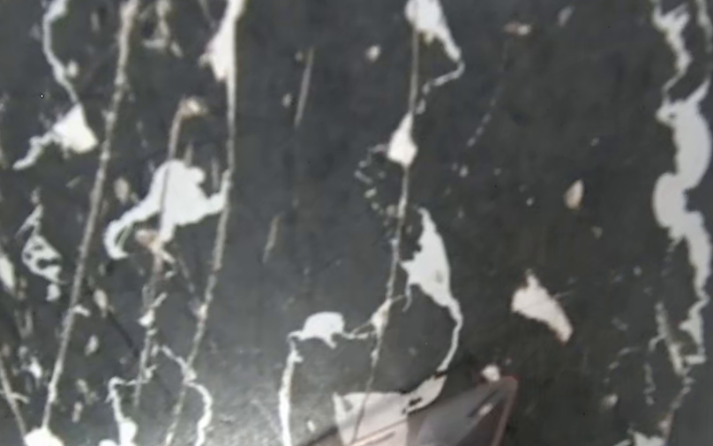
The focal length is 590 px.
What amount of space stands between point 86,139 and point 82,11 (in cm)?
1.8

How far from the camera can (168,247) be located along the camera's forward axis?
0.349 ft

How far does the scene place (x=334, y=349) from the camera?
3.98 inches

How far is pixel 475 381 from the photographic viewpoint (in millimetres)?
95

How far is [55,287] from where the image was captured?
0.112 m

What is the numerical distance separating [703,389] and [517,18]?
6.2 centimetres

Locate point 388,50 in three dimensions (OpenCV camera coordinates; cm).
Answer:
(0.6, -2.3, 9.6)

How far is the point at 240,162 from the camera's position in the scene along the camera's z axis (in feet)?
0.337

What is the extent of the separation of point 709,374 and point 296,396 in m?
0.070

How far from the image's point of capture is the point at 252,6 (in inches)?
3.95

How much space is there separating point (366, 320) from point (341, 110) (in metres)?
0.031

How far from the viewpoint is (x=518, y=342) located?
93 millimetres

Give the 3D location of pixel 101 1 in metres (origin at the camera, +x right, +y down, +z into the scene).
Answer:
(-0.038, -0.030, 0.106)

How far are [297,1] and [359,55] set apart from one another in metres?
0.012

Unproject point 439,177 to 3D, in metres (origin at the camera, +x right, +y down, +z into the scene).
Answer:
(0.013, -0.006, 0.095)

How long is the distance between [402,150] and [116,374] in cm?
6.3

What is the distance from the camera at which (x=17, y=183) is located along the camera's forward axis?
4.39 inches

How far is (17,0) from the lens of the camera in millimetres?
109
